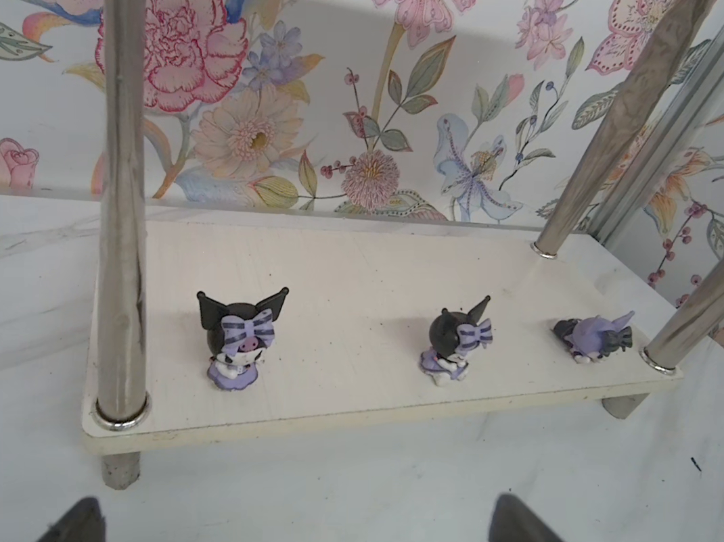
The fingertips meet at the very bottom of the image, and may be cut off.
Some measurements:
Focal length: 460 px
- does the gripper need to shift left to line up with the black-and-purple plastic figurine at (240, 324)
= yep
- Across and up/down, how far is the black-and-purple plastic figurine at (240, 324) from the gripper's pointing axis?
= left by 29 millimetres; down by 51 millimetres
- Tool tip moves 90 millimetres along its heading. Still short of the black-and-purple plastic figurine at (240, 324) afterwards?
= yep
